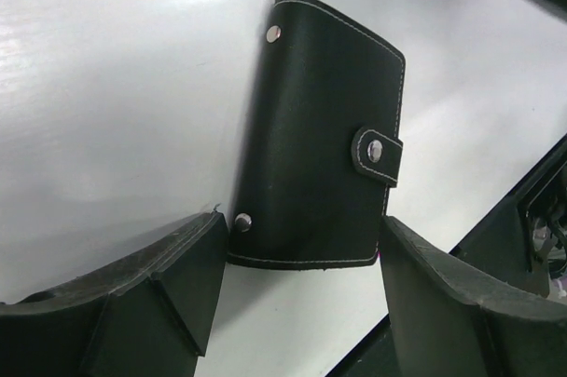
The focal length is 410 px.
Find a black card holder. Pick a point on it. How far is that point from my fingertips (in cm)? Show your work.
Where the fingertips would meet: at (300, 221), depth ≈ 14.9 cm
Black card holder: at (323, 146), depth ≈ 16.3 cm
Ahead = object depth - fingertip depth = 16.3 - 14.9 = 1.4 cm
Right of the fingertips ≈ 0.9 cm
Down from the fingertips ≈ -2.9 cm
Straight-line distance = sqrt(ahead^2 + right^2 + down^2) = sqrt(1.4^2 + 0.9^2 + (-2.9)^2) = 3.3 cm
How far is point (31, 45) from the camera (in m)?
0.112
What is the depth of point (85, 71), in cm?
12.1
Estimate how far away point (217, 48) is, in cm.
14.9
